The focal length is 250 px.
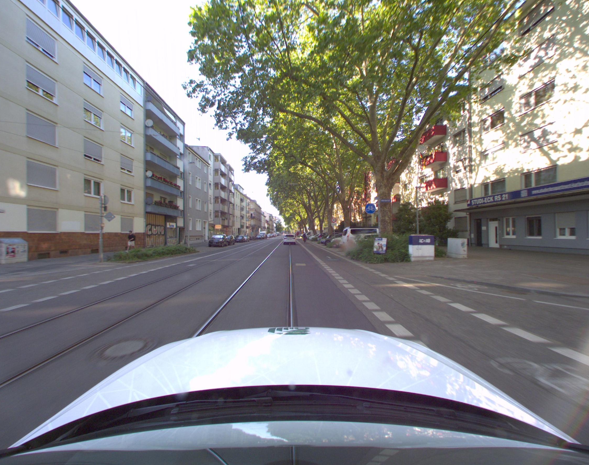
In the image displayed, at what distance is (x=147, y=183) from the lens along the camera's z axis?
25.9m

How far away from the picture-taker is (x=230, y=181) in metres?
65.2

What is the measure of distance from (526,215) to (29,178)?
32.4 m

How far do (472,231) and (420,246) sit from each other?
1454 centimetres

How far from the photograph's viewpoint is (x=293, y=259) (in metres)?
14.8

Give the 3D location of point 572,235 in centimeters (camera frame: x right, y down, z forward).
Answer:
(1668, 18, 1591)

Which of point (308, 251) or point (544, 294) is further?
point (308, 251)

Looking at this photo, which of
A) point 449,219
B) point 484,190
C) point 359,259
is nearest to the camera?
point 359,259

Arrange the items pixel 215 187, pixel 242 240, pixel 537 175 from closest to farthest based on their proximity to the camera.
pixel 537 175 → pixel 242 240 → pixel 215 187

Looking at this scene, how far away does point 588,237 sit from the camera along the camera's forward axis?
14.9m

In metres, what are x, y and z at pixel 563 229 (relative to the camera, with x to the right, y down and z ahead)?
(16.97, -0.18, 16.67)

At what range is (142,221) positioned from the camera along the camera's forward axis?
83.6ft

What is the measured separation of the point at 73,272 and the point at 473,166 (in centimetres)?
3014

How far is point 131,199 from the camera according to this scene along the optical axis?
23.9 metres

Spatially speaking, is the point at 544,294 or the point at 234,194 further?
the point at 234,194

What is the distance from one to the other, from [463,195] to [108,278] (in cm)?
2894

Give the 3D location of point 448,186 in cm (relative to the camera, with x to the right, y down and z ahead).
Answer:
(1627, -487, 2747)

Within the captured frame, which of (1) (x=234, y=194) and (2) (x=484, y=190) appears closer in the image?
(2) (x=484, y=190)

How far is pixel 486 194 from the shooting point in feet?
75.1

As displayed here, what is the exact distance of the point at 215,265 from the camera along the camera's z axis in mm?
12209

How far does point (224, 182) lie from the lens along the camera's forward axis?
174 ft

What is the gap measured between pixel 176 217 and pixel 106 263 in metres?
20.8

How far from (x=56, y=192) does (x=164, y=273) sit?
12.5 m
